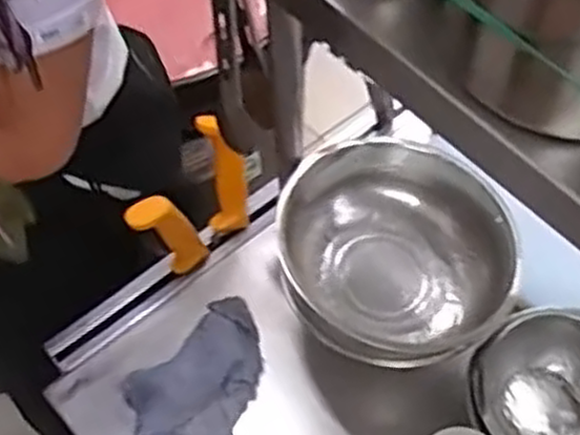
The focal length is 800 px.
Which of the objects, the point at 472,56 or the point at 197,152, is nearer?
the point at 472,56

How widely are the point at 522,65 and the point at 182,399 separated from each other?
470mm

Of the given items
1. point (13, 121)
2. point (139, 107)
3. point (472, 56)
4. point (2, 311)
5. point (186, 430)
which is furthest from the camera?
point (2, 311)

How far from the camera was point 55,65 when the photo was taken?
57.7 centimetres

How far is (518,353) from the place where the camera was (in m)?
0.72

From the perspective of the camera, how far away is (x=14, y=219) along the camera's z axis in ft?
1.55

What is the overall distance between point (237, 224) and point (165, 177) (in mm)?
130

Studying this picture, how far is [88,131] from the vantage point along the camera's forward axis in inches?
30.32

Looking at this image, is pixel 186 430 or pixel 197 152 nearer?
pixel 186 430

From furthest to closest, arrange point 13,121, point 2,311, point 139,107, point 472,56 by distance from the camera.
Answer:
point 2,311 → point 139,107 → point 13,121 → point 472,56

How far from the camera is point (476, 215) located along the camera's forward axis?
0.76 meters

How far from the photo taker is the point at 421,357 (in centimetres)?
68.9

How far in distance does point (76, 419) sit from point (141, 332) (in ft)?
0.34

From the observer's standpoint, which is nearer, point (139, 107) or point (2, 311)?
point (139, 107)

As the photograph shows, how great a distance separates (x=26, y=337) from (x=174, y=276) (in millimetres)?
718

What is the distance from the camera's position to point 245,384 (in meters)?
0.75

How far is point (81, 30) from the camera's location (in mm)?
579

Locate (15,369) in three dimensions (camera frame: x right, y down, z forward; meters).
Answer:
(-0.498, 0.278, 1.498)

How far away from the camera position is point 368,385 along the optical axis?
87.3cm

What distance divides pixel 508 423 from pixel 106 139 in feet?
1.56

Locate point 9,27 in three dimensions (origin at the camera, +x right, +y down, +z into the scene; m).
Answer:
(-0.159, -0.108, 0.475)

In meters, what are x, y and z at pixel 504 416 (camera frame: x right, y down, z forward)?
(0.200, 0.186, 0.724)

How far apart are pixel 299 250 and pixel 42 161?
0.773ft
